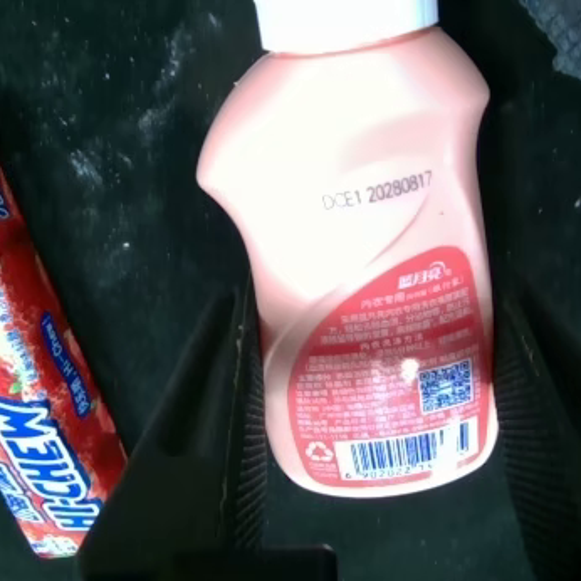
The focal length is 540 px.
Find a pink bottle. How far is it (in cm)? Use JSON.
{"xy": [338, 170], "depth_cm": 8.5}
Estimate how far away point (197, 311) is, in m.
0.13
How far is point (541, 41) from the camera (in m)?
0.10
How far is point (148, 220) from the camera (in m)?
0.12
